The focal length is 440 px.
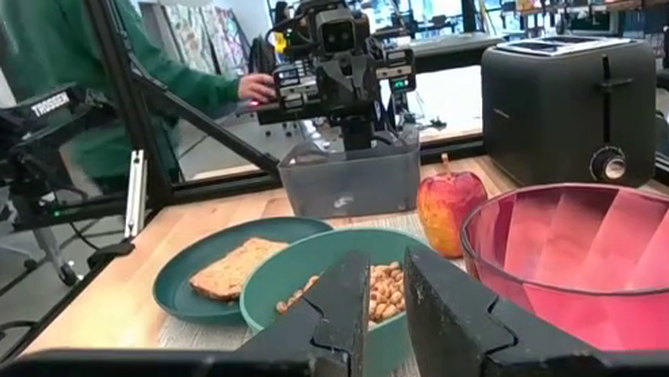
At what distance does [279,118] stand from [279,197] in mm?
207

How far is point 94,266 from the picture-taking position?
61.4 centimetres

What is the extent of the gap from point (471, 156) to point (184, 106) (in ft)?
1.653

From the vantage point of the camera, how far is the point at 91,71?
872 mm

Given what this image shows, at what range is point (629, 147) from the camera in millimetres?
483

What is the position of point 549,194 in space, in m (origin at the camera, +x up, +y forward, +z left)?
(-0.004, 0.318, -0.157)

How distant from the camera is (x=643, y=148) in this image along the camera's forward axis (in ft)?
1.595

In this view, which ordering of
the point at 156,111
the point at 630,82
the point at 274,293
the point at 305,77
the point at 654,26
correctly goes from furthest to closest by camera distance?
the point at 654,26, the point at 156,111, the point at 305,77, the point at 630,82, the point at 274,293

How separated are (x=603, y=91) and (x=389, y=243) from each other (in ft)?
0.969

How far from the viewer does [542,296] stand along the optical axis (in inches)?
8.12

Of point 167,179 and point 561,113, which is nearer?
point 561,113

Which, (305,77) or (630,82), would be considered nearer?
(630,82)

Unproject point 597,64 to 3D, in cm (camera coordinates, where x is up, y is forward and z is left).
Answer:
(13.3, 46.2, -28.3)

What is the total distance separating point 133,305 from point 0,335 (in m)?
0.121

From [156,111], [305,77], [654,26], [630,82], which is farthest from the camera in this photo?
[654,26]

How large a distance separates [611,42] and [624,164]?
136mm

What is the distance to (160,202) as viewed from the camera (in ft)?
2.638

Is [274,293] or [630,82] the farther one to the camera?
[630,82]

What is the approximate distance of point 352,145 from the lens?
0.627 m

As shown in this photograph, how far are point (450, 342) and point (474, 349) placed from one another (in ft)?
0.036

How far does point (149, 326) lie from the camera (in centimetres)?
44.7

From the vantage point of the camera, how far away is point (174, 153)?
830 millimetres

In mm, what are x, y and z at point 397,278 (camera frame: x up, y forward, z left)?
(-74, 362, -52)
